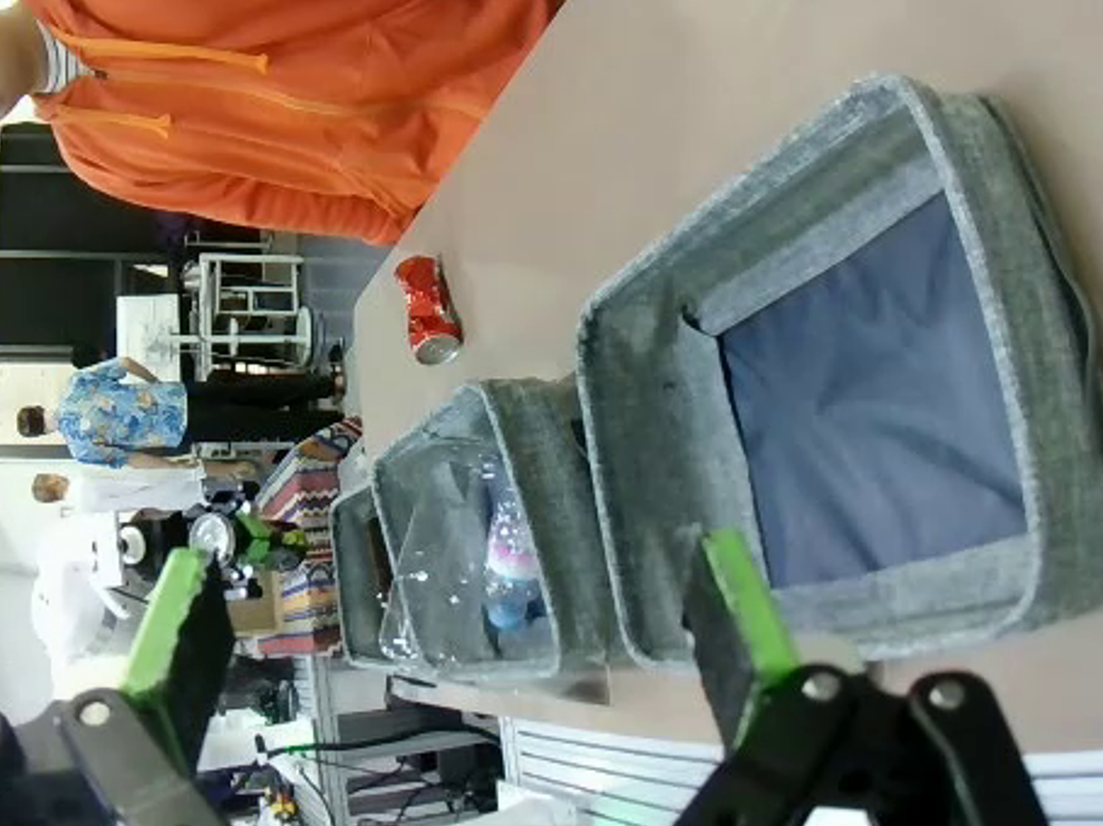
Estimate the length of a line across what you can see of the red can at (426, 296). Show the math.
Actual span ≈ 12.6 cm
Endpoints: (419, 255), (440, 363)
Apparent span = √((440 - 419)² + (363 - 255)²) = 110 px
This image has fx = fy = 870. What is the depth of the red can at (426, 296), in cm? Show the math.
Depth = focal length · actual span / apparent span = 870 · 12.6 / 110 = 99.7 cm
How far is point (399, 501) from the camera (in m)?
0.839
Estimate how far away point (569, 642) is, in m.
0.550
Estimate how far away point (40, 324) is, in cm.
553.4
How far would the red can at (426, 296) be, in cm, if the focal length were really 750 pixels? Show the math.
Depth = focal length · actual span / apparent span = 750 · 12.6 / 110 = 85.9 cm
